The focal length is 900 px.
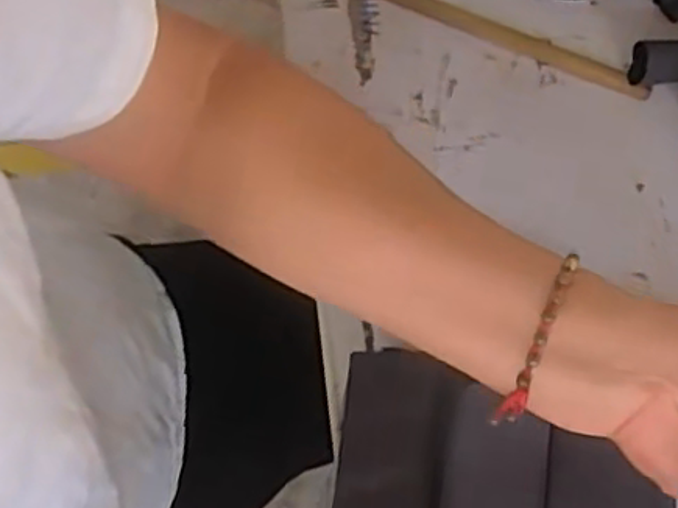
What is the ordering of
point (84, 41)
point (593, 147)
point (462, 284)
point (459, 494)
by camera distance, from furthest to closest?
1. point (593, 147)
2. point (459, 494)
3. point (462, 284)
4. point (84, 41)

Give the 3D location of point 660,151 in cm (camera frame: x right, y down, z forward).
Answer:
(19.7, -6.2, 52.9)

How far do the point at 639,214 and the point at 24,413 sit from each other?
0.364m

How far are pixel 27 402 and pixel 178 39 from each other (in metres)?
0.161

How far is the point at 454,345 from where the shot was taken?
0.361 metres

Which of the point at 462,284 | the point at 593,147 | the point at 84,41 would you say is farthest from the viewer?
the point at 593,147

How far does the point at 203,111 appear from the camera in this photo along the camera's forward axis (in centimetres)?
37.9

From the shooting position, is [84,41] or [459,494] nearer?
[84,41]

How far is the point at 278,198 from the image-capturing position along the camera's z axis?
0.375 m

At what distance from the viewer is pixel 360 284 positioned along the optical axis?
0.369 m

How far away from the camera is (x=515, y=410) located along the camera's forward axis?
364mm

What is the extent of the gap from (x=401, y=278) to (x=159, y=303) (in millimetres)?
244

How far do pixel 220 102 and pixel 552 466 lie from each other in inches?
8.67

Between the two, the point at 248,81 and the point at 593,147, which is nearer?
the point at 248,81

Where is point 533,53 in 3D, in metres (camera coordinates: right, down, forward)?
(0.124, -0.128, 0.554)

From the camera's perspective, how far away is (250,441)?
0.636 metres

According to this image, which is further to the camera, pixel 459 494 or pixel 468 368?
pixel 459 494

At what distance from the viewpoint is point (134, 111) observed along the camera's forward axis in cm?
37.2

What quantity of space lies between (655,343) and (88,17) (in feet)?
0.791

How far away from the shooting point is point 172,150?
0.374 metres

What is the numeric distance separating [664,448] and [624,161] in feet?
0.747

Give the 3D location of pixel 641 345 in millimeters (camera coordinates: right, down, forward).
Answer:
(118, 36, 342)

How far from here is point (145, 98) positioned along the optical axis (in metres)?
0.374
